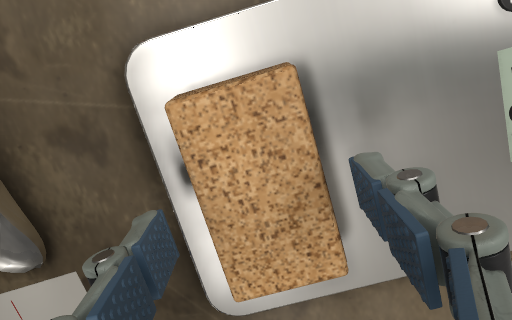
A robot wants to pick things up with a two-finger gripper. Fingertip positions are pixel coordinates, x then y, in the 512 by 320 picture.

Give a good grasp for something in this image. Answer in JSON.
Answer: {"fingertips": [[186, 200], [340, 158]]}

